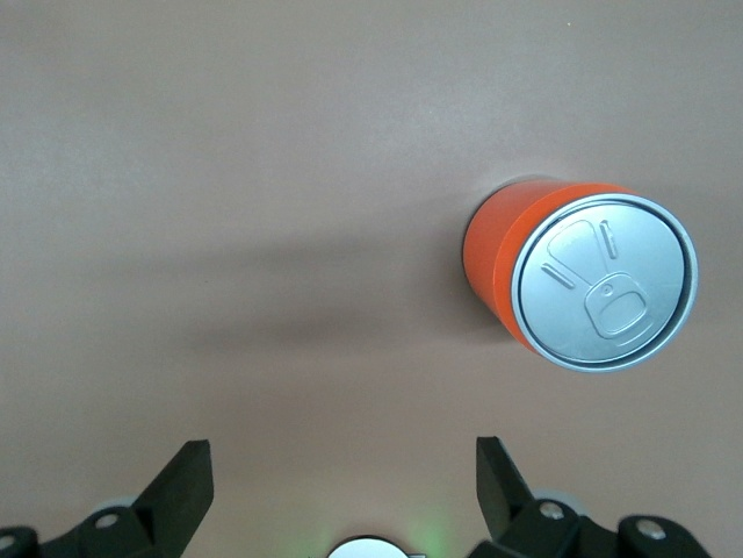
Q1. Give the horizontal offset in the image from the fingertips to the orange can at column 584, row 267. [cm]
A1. right by 20 centimetres

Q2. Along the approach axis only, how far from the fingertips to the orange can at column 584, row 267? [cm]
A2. 24 centimetres

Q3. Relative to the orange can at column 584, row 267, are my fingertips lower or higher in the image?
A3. lower

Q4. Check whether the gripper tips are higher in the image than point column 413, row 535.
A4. yes

